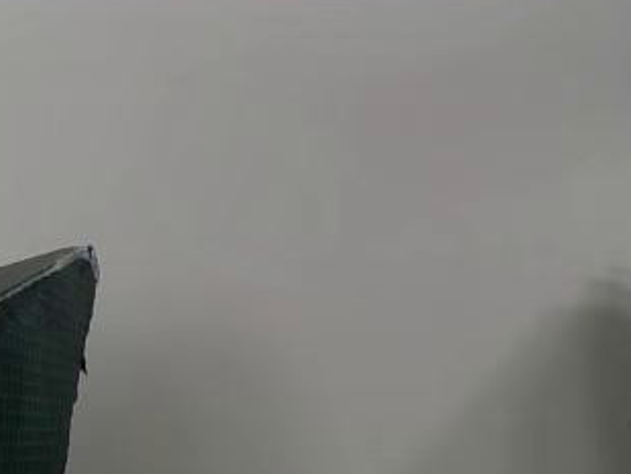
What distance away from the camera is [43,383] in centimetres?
8.2

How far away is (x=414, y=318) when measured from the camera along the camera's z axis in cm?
10.9

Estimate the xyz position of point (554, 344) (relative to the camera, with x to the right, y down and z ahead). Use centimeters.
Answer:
(3.1, 1.4, 10.5)

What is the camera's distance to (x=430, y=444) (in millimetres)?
98

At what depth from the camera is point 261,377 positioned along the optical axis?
103 millimetres

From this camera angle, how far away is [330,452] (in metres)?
0.097

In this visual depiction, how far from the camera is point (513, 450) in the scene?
0.318 feet

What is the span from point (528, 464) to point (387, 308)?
1.06 inches

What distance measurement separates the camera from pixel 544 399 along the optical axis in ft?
0.330

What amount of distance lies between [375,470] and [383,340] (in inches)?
0.70

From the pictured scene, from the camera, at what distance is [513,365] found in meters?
0.104

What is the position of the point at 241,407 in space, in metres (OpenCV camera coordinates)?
(-0.009, 0.021, 0.101)

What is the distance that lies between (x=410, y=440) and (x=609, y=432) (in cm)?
2.4

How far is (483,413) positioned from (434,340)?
12 millimetres

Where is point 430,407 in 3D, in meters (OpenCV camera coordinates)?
(0.014, 0.021, 0.101)

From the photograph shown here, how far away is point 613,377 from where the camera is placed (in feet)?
0.335

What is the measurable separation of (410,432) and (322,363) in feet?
0.047

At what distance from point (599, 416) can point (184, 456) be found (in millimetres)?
51
